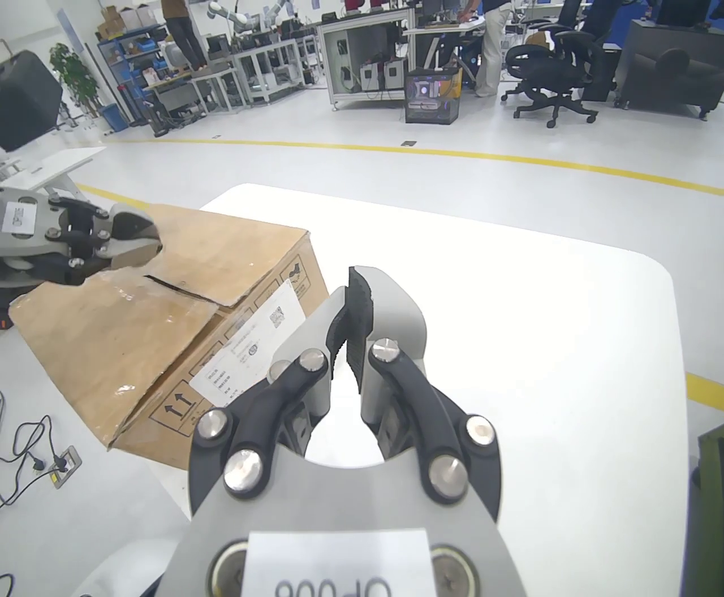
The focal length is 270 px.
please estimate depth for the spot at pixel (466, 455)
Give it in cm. roughly 6.4 cm
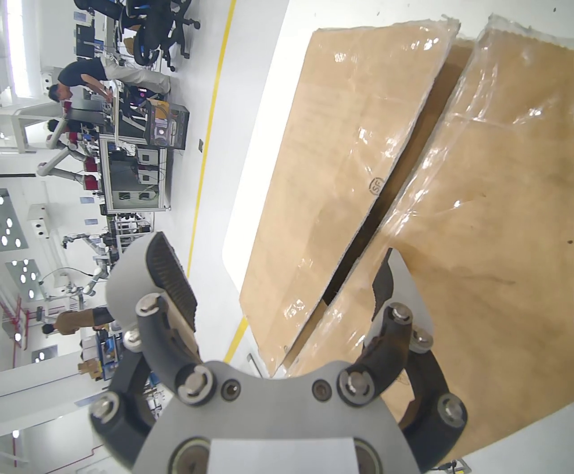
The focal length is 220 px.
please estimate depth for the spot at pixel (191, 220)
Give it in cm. roughly 268.6 cm
